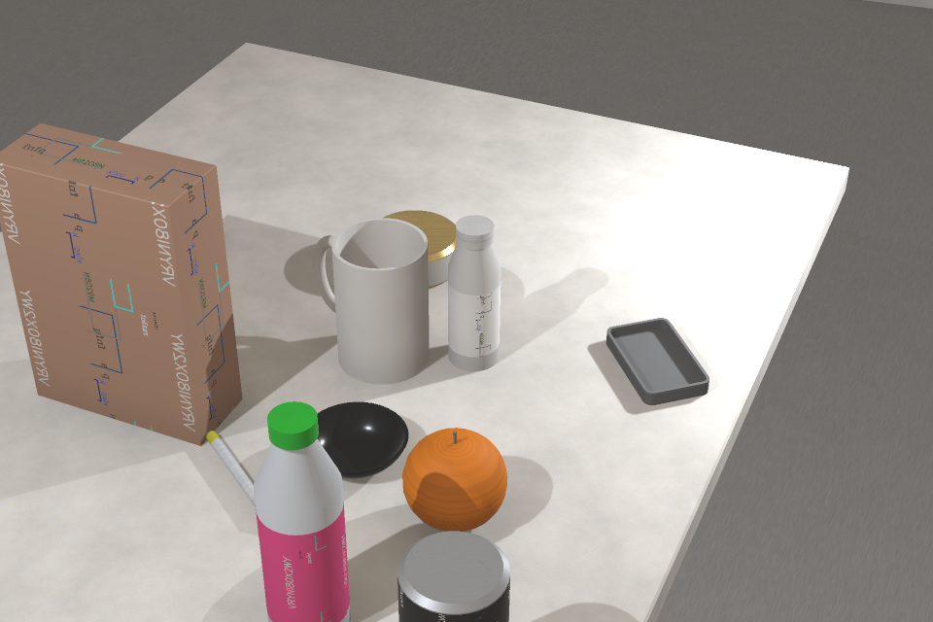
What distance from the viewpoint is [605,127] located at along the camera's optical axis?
1.524 meters

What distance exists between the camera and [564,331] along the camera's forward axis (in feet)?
4.045

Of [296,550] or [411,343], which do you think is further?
[411,343]

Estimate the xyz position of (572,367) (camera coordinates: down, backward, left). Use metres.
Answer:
(0.047, -1.193, -0.088)

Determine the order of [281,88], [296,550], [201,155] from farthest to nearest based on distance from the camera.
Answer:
[281,88] > [201,155] > [296,550]

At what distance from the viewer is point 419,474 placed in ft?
3.296

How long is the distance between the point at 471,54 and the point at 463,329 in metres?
2.318

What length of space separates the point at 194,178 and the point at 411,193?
423 mm

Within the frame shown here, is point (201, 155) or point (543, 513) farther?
point (201, 155)

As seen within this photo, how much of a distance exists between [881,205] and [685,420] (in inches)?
73.47

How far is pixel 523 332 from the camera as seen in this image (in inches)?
48.49

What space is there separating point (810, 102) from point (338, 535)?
99.52 inches

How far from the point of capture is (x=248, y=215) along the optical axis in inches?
54.39

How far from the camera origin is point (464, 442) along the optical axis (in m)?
1.013

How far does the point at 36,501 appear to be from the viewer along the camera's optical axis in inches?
41.79

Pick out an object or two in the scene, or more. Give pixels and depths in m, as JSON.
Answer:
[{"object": "mug", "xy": [378, 298], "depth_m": 1.124}, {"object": "bowl", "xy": [362, 437], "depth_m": 1.115}]

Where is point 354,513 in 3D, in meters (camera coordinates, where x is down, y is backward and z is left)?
(0.147, -1.053, 0.082)

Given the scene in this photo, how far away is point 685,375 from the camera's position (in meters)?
1.180
